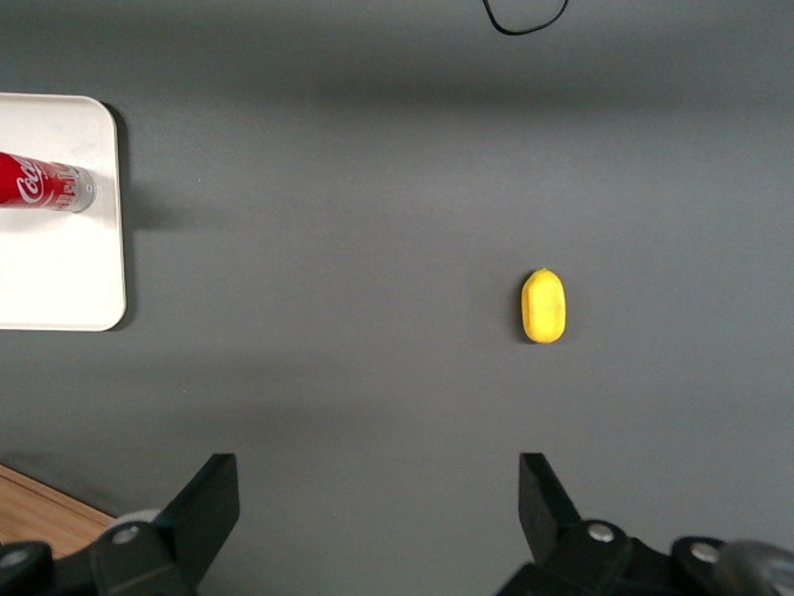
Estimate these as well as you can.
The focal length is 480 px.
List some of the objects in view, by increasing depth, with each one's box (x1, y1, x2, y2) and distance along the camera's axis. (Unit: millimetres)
red soda can: [0, 153, 96, 212], 448 mm
yellow oval object: [521, 268, 566, 344], 535 mm
brown wooden board: [0, 466, 113, 558], 551 mm
white tray: [0, 93, 125, 332], 558 mm

